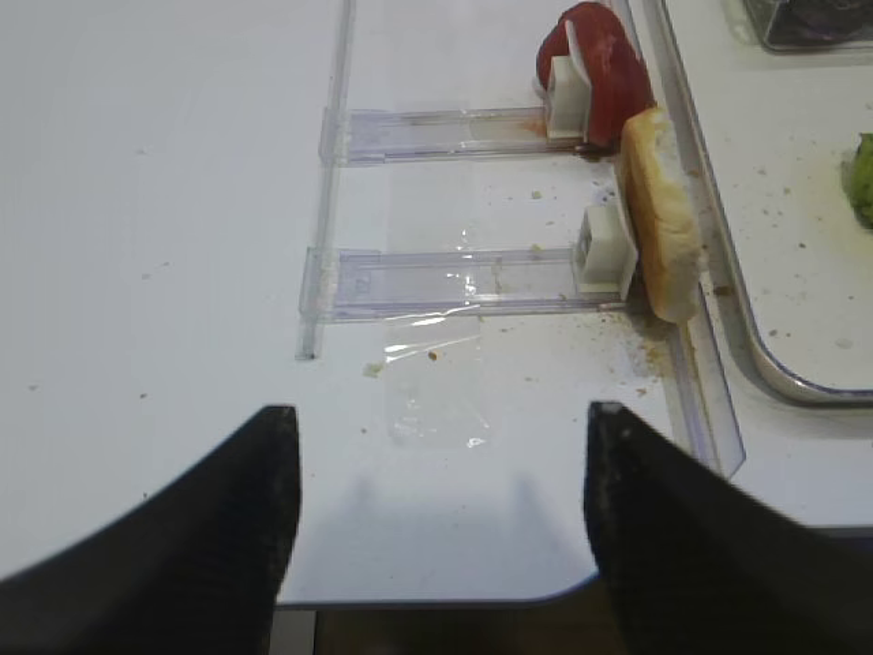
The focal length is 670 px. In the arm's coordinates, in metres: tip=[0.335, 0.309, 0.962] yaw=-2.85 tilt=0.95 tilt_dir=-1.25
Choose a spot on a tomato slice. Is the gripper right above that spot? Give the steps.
Tomato slice: at (617, 71)
Spot straight below the gripper: (452, 594)
Gap right in the image: about 0.085 m
Gap up in the image: about 0.227 m
Image right, in the arm's axes = (cos(yaw), sin(yaw)) = (cos(-2.85), sin(-2.85)) = (-0.958, -0.287)
Image up, in the arm's axes = (-sin(yaw), cos(yaw)) = (0.287, -0.958)
Move = gap right * image right + gap up * image up = 0.085 * (-0.958, -0.287) + 0.227 * (0.287, -0.958) = (-0.016, -0.242) m
New position = tip + move = (0.335, 0.309) + (-0.016, -0.242) = (0.319, 0.067) m
Distance to move = sqrt((-0.016)^2 + (-0.242)^2) = 0.243 m
Lined up (within 0.02 m)? 0.243 >= 0.02, so no
